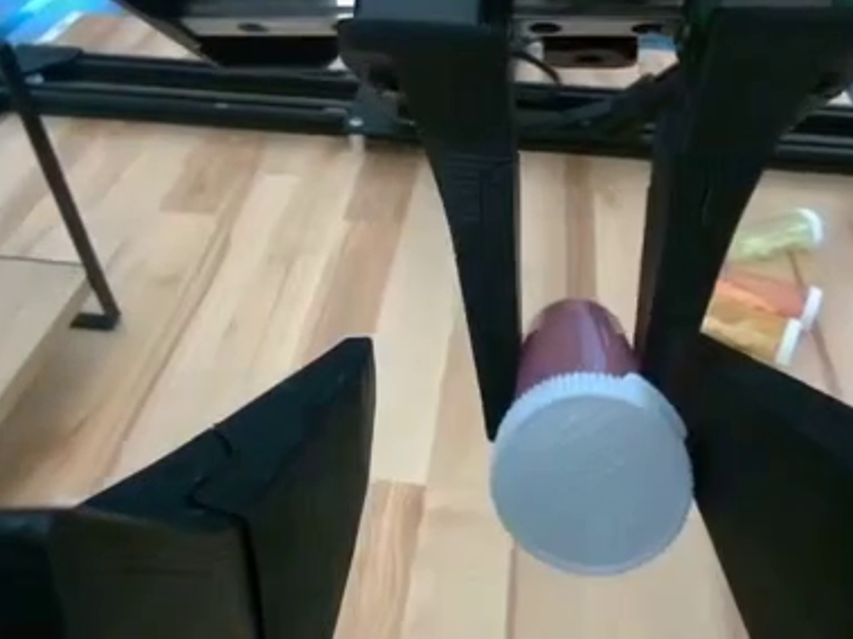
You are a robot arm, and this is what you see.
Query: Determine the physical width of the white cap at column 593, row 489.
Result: 2.6cm
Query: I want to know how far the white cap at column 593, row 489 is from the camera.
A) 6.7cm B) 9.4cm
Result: B)
